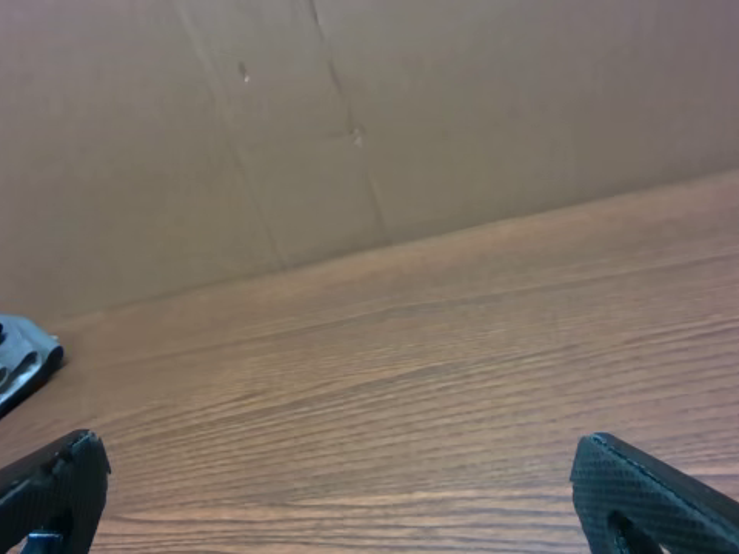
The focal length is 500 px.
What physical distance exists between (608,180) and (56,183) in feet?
2.328

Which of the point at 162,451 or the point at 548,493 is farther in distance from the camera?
the point at 162,451

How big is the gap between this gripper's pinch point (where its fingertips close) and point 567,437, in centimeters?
26.2

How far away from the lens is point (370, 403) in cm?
39.0

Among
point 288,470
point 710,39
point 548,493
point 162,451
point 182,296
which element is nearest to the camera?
point 548,493

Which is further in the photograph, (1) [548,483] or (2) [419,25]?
(2) [419,25]

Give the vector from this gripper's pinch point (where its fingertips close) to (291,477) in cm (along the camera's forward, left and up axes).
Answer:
(25.0, 4.8, -10.6)

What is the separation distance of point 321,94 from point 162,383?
368mm

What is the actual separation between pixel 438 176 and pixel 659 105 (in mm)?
248

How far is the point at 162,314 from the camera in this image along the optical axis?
66.3cm

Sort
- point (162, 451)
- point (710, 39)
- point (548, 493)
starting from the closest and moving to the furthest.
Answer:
1. point (548, 493)
2. point (162, 451)
3. point (710, 39)

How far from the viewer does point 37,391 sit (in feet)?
1.862

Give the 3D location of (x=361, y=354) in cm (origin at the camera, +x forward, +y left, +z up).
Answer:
(45.3, 0.8, -7.0)

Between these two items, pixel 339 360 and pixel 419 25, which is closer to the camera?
pixel 339 360

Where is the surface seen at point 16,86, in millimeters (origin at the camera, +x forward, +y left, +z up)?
(595, 445, 240)

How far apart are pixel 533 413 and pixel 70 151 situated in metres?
0.635

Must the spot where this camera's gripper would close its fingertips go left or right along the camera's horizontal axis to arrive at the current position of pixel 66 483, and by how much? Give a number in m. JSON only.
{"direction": "left", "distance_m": 0.044}

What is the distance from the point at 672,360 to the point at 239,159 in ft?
1.646

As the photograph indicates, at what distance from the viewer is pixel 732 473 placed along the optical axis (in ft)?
0.878

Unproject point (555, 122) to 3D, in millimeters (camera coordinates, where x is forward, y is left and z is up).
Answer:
(577, -209, 175)

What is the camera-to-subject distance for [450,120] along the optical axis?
22.98 inches

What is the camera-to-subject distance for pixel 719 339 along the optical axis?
35.2 cm

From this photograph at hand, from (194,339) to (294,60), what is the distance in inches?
13.47

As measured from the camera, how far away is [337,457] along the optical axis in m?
0.350

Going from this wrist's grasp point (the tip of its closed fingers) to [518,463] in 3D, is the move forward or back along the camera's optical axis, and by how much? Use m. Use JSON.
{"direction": "forward", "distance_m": 0.212}

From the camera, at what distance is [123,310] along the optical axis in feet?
2.371

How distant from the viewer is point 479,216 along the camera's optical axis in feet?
2.077
